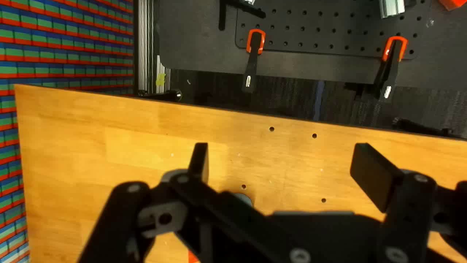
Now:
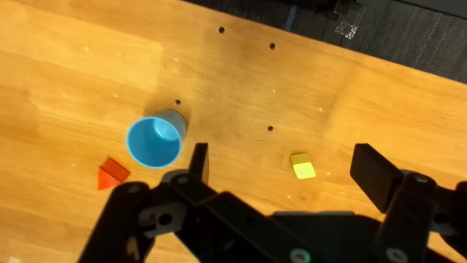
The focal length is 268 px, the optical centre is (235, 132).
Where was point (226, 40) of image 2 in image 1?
[276, 136]
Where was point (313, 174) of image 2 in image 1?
hidden
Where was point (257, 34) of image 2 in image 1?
[301, 128]
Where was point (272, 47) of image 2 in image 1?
[314, 137]
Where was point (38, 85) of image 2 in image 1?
hidden
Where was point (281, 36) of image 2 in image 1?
[321, 127]
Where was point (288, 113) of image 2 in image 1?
[337, 186]
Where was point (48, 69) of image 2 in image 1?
[145, 172]
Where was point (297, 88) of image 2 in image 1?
[341, 165]
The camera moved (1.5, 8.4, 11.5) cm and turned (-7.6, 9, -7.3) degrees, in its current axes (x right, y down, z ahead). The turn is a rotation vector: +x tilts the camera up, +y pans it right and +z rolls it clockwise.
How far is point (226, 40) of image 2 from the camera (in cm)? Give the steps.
Match in image 1: (276, 136)
Lens distortion: small
Without the rotation = (276, 136) rotated by (7.6, -9, 7.3) degrees = (235, 103)
Parallax in y = 103 - 40 = 63 px
Pixels from centre = 103 - 132 = -29 px
Depth = (focal length × move down - pixels from centre × move ahead) / parallax = (268 × 8.4 - (-29) × 11.5) / 63 = (2251.2 - (-333.5)) / 63 = 2584.7 / 63 = 41.0 cm
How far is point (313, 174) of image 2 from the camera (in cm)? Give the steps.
Match in image 1: hidden, so can't triangulate
Depth by eye ≈ 44.4 cm
